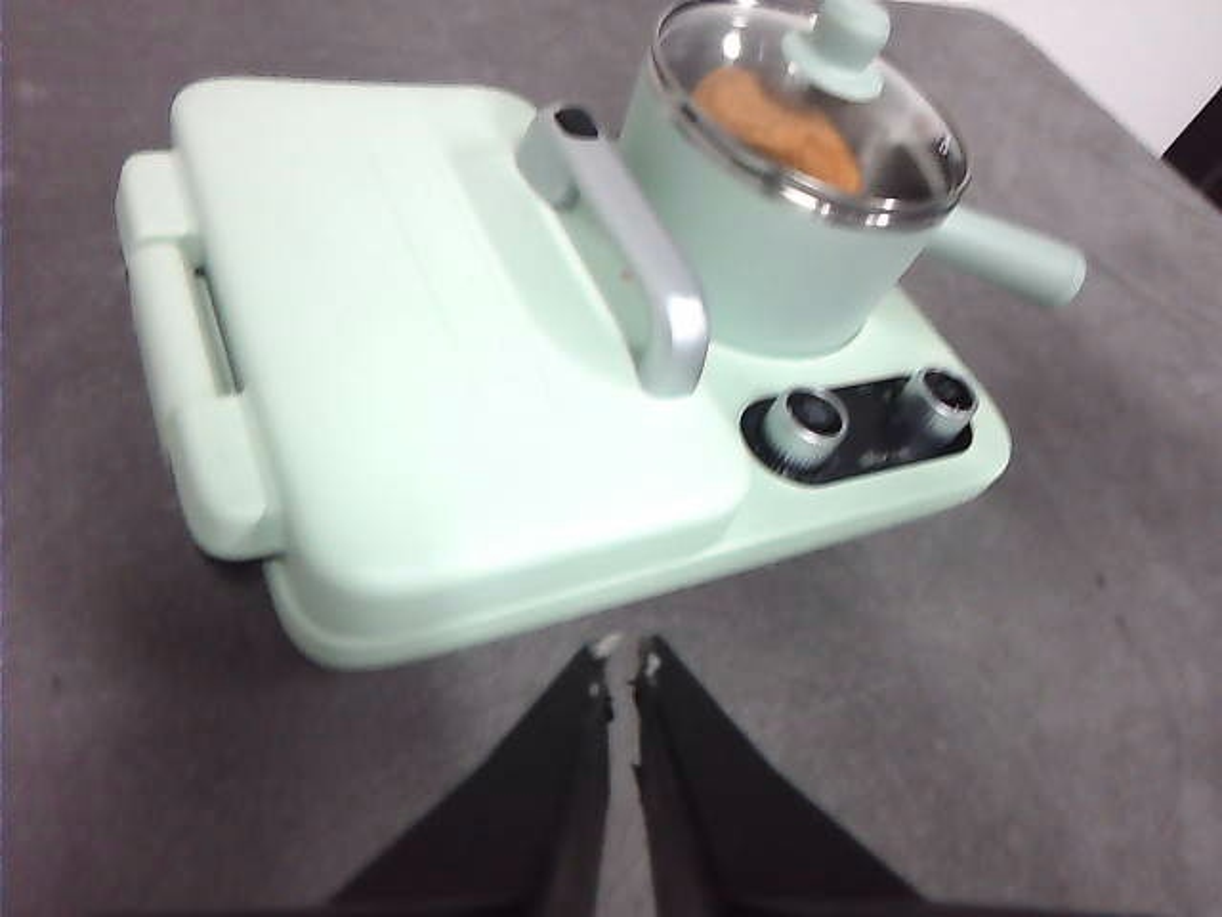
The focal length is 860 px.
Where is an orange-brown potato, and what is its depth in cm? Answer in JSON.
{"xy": [770, 123], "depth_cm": 37.1}
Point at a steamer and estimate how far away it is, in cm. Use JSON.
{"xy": [766, 258], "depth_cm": 36.7}
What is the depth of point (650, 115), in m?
0.38
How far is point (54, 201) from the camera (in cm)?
41.2
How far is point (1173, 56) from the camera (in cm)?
122.0
